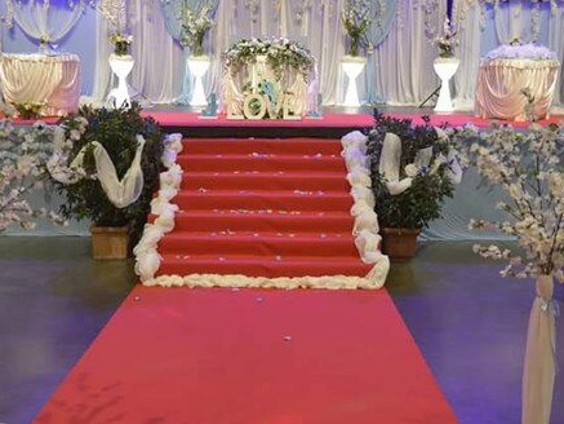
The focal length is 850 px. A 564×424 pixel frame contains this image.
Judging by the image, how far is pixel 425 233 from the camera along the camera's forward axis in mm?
7719

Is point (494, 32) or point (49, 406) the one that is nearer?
point (49, 406)

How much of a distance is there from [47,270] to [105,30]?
18.3ft

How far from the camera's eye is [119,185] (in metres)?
6.58

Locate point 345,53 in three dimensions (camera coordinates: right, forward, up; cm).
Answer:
(86, 1149, 215)

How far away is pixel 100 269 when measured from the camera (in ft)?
21.4

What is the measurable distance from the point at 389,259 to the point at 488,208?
157cm

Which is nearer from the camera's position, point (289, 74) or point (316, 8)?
point (289, 74)

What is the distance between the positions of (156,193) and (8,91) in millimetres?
2856

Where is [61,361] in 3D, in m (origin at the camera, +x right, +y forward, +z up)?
(-1.19, 4.58, -0.81)

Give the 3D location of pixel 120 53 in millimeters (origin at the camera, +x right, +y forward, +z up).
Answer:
(-2014, 10526, 1974)

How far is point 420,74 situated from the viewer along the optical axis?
38.2 feet

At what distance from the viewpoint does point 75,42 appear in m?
11.1

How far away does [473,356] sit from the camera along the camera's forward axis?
15.7 ft

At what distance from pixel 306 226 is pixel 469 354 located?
2212 millimetres

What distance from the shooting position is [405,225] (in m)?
6.96

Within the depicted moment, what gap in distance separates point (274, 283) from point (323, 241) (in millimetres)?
601

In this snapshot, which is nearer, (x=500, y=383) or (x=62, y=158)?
(x=500, y=383)

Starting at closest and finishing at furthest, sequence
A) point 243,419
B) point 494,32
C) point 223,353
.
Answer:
point 243,419, point 223,353, point 494,32

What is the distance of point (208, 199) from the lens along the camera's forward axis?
6.99 m

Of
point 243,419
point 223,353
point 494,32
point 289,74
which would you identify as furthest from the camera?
point 494,32

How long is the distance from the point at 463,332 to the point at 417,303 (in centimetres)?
64

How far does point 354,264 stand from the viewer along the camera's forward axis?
20.4 feet
